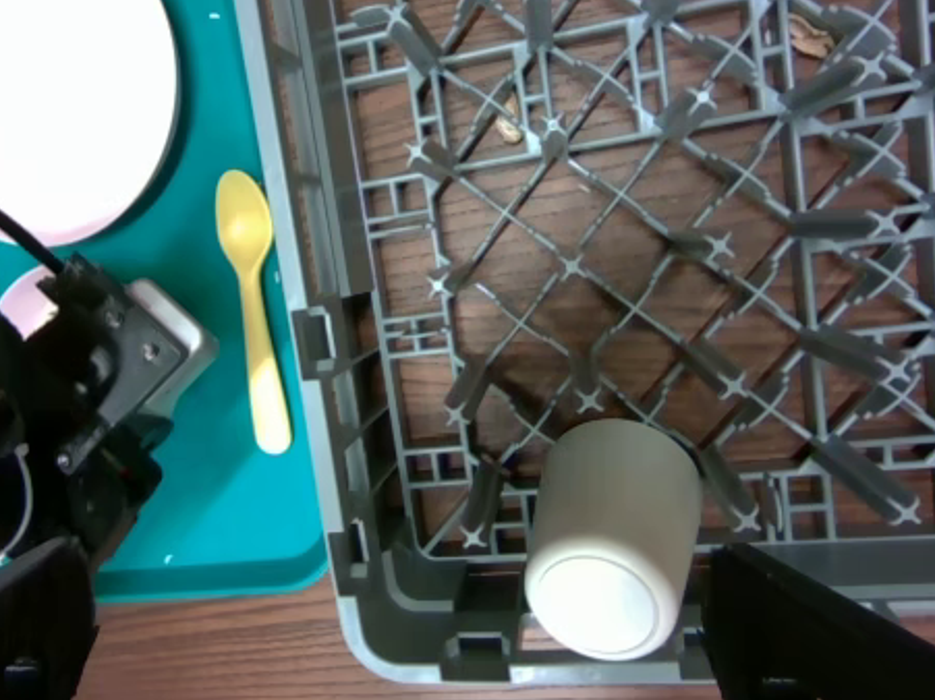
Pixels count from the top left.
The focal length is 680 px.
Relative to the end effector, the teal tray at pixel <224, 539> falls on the left.
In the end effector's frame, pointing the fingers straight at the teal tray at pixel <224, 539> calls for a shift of 10.7 cm left and 21.8 cm down.
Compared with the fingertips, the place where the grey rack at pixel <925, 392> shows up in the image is higher.
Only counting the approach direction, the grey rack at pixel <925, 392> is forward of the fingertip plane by 19.4 cm.
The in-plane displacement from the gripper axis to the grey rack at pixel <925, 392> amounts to 24.0 cm right and 8.0 cm down.
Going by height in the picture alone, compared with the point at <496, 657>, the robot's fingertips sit higher.
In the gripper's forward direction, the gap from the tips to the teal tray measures 25.0 cm.
